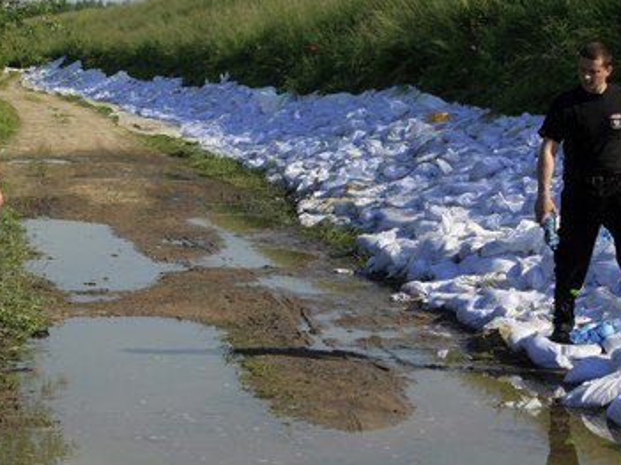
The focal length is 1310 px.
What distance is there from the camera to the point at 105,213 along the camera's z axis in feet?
42.5

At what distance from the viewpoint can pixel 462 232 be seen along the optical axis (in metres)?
10.1

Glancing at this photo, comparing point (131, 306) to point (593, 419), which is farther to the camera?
point (131, 306)

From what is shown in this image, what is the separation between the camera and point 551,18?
50.6ft

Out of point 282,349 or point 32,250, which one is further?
point 32,250

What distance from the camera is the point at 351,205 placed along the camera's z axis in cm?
1261

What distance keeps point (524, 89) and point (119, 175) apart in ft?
16.5

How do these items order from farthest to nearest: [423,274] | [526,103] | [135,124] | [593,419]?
[135,124]
[526,103]
[423,274]
[593,419]

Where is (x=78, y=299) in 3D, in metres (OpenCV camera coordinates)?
(-1.53, 0.45, 8.67)

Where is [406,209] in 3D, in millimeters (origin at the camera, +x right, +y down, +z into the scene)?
(862, -207, 11790)

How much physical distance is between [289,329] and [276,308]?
588 millimetres

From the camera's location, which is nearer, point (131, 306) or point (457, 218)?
point (131, 306)

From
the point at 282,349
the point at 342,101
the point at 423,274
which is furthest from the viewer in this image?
the point at 342,101

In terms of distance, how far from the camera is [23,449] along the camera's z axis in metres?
5.49

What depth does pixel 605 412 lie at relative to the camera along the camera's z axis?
6378 mm

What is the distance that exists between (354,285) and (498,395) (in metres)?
3.01

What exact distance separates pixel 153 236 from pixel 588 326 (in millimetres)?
4948

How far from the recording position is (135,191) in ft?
47.7

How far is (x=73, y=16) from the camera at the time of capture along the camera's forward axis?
70736 mm

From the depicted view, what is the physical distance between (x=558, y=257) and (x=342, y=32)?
16311 millimetres

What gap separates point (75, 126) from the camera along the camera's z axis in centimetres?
2333

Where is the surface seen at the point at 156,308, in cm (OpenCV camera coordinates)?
(-100, 49, 848)

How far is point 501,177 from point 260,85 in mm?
14898
